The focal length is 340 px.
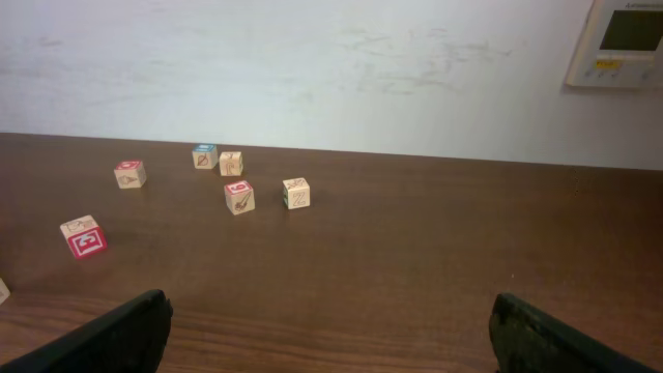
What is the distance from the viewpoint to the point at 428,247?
0.39 meters

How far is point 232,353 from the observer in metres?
0.27

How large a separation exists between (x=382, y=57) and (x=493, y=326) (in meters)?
0.52

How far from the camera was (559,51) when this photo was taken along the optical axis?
1.687 feet

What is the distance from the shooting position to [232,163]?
20.59 inches

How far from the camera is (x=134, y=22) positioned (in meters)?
0.55

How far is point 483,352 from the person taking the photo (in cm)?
27.5

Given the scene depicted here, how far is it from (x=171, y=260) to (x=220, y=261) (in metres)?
0.05

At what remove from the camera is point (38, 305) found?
30.3cm

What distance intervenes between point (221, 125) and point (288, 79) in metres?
0.16

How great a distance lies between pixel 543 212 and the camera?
463 mm

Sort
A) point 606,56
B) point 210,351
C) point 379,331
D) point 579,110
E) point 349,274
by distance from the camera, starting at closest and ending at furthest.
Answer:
point 210,351, point 379,331, point 349,274, point 606,56, point 579,110

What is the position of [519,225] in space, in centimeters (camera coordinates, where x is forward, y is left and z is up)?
(43.6, -24.9, -5.2)

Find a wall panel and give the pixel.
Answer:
(627, 41)

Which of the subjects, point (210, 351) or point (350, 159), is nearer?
point (210, 351)

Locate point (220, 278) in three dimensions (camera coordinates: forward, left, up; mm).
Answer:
(340, 110, -94)

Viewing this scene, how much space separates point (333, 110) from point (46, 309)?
0.46m

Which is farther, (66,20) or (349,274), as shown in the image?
(66,20)
